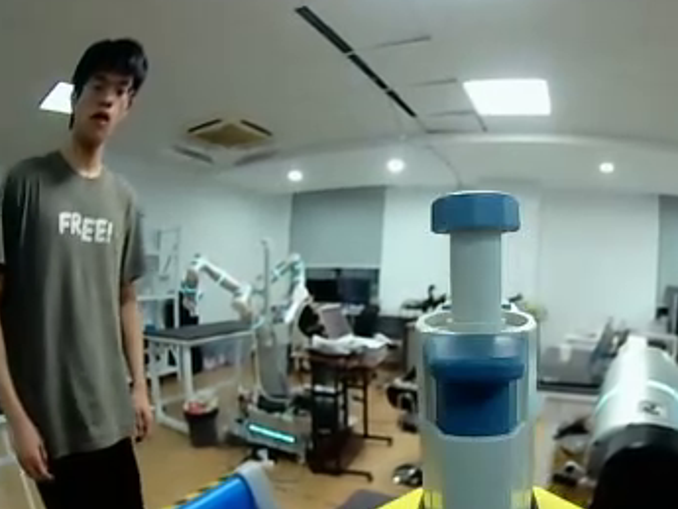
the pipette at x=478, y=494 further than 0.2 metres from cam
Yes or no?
No
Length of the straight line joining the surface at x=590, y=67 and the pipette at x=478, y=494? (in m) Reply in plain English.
Straight line: 2.85 metres.
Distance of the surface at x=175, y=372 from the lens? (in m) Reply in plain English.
Looks like 4.67 metres.
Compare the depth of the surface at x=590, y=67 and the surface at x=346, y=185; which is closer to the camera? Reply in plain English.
It looks like the surface at x=590, y=67 is nearer.
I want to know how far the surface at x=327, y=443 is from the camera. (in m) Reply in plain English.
I'd estimate 2.59 metres.
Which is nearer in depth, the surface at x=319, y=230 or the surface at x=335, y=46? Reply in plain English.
The surface at x=335, y=46 is the nearer one.
